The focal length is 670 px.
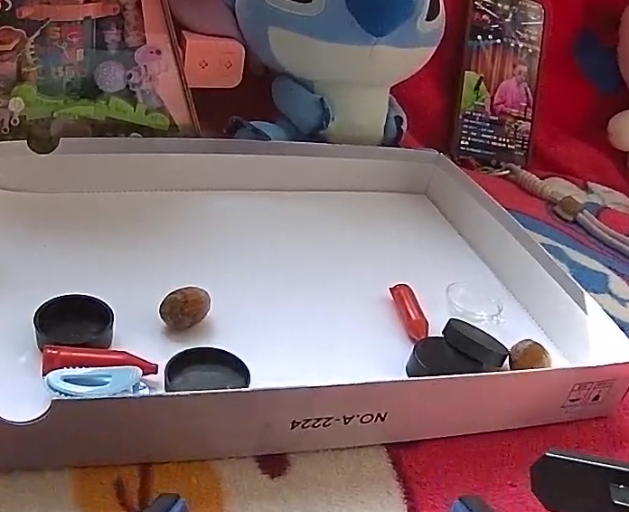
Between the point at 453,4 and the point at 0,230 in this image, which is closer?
the point at 0,230

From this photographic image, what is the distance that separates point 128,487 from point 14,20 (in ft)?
0.942

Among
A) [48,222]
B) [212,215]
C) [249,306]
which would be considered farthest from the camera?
[212,215]

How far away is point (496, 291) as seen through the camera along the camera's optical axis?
1.208 ft

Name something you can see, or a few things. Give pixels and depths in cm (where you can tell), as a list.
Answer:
- brown nut (183, 306): 27.7 cm
- shallow white cardboard box (274, 419): 22.2 cm
- light blue clip (93, 383)
- phone (500, 73): 55.1 cm
- triangular toy box (70, 1): 36.1 cm
- clear dish (475, 301)

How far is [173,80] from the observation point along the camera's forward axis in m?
0.387

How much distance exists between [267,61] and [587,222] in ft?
0.869

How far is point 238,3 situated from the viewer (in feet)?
1.354

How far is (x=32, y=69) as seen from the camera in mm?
370

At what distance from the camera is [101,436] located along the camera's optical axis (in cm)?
20.4

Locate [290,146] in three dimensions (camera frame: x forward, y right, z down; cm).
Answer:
(41.7, -1.5, -6.8)

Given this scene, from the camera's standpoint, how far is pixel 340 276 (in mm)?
350

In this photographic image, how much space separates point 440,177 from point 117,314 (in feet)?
0.805

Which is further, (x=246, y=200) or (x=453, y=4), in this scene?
(x=453, y=4)

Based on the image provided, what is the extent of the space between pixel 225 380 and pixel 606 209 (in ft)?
1.268

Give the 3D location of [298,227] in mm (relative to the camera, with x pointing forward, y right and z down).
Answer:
(387, -9, -17)

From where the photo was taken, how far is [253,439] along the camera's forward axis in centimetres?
22.5

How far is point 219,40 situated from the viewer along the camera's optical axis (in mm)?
420
